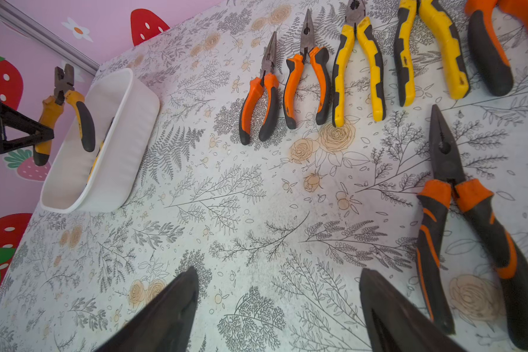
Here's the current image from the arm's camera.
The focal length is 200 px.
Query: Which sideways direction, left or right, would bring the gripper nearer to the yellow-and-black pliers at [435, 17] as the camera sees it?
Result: right
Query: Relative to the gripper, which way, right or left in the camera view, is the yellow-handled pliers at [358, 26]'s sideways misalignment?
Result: right
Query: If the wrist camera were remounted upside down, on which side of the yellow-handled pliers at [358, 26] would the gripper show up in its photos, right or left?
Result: right
